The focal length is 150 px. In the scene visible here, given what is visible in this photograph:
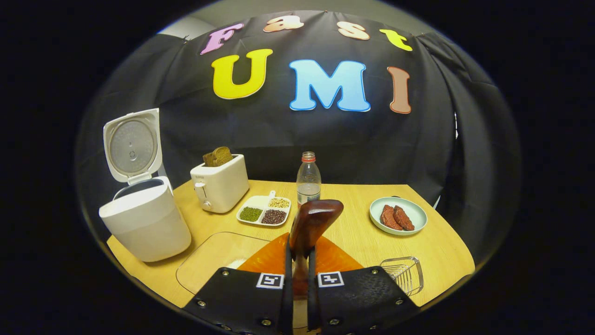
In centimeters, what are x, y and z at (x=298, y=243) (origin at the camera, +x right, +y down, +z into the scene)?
(0.1, 6.0, 9.6)

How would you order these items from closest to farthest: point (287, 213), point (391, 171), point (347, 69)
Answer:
1. point (287, 213)
2. point (347, 69)
3. point (391, 171)

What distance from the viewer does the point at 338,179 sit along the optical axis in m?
0.736

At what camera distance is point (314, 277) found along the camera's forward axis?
0.223ft

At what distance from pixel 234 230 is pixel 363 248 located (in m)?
0.354

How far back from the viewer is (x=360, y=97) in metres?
0.576

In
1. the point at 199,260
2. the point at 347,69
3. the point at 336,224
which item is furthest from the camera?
the point at 347,69

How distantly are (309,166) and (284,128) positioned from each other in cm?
38.1

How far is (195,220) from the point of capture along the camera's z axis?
0.387 m

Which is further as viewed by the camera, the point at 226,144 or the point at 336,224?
the point at 226,144

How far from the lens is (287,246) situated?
0.351ft

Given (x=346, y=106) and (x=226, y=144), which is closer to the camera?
(x=346, y=106)

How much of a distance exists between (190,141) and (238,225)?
0.641 metres

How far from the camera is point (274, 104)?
61.7 centimetres

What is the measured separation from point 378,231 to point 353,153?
17.48 inches

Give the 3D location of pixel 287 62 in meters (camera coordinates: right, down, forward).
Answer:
(-0.046, -0.581, 0.538)

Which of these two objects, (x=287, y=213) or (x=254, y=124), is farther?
(x=254, y=124)

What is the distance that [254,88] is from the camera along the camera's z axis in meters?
0.586

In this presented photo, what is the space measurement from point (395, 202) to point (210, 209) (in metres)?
0.639

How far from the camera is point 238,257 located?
0.272m

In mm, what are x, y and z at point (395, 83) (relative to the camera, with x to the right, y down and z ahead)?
(514, -509, 520)

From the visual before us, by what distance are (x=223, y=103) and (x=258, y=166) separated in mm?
418

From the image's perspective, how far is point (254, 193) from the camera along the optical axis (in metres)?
0.589
